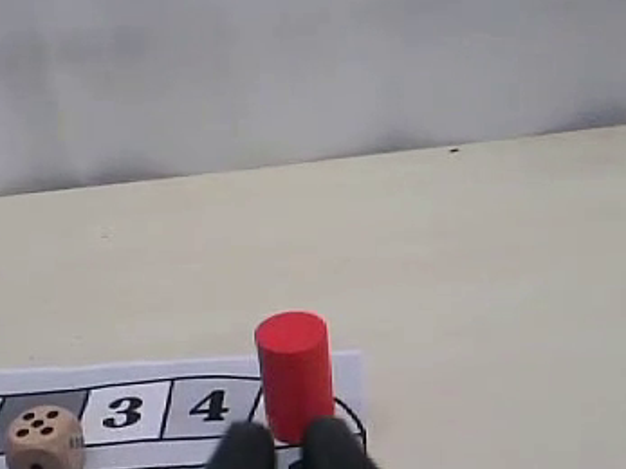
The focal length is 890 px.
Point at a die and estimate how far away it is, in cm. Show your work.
Location: (46, 435)
Endpoints: (6, 450), (83, 450)
Span in the image = 83 − 6 = 77 px
Real span ≈ 3.5 cm
Depth = focal length × real span / span in the image = 890 × 3.5 / 77 = 40.5 cm
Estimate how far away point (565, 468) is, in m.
0.390
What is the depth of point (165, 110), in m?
0.690
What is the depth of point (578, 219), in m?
0.577
